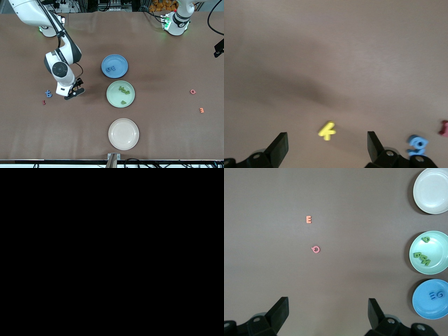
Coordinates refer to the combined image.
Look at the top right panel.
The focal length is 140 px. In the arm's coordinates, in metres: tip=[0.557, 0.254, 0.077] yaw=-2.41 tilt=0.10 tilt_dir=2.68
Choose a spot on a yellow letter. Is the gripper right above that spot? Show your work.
Yellow letter: pixel (326, 130)
Where the gripper would land: (328, 107)
Offset right in the picture ≈ -0.004 m
Offset up in the picture ≈ -0.042 m
Picture right, in the arm's axes = (cos(yaw), sin(yaw)) = (cos(-2.41), sin(-2.41)) = (-0.744, -0.668)
Picture up, in the arm's axes = (-sin(yaw), cos(yaw)) = (0.668, -0.744)
Move = offset right × picture right + offset up × picture up = -0.004 × (-0.744, -0.668) + (-0.042) × (0.668, -0.744) = (-0.025, 0.034) m
Goal = tip + move = (0.557, 0.254) + (-0.025, 0.034) = (0.532, 0.288) m
Length of the move = √((-0.025)² + 0.034²) = 0.042 m
Lined up (within 0.02 m)? 0.042 ≥ 0.02, so no
